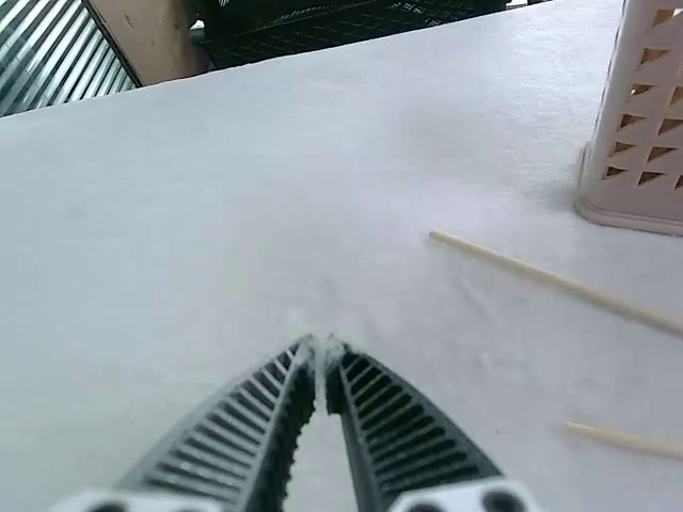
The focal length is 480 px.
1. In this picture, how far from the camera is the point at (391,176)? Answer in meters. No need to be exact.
Estimated at 0.27 meters.
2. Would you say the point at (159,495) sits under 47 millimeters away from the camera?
No.
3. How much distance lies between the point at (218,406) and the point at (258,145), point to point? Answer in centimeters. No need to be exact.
Around 23 centimeters, point to point.
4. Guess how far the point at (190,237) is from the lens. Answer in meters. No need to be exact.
Maybe 0.27 meters.
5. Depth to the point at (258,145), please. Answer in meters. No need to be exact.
0.31 meters from the camera.
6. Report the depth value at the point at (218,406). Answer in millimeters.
I'd say 97 millimeters.
